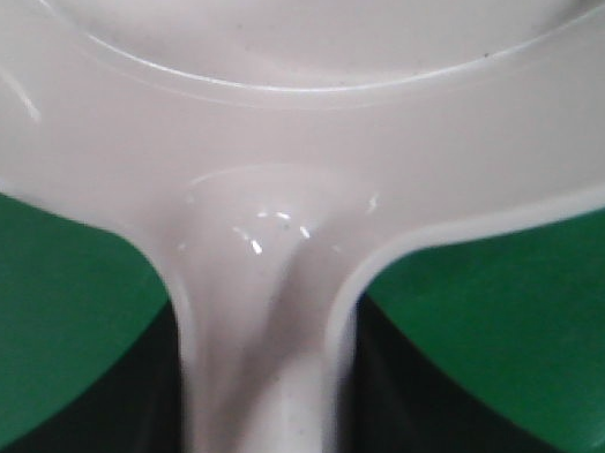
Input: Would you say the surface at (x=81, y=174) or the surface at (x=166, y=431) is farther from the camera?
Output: the surface at (x=81, y=174)
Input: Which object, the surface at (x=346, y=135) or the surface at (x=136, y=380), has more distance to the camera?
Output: the surface at (x=346, y=135)
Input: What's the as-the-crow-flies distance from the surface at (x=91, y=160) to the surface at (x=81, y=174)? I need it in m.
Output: 0.004 metres
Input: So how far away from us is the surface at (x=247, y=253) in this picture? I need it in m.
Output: 0.107 metres
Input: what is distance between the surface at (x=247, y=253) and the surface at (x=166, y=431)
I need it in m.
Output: 0.042 metres
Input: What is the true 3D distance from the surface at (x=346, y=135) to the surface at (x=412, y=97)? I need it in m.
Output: 0.016 metres
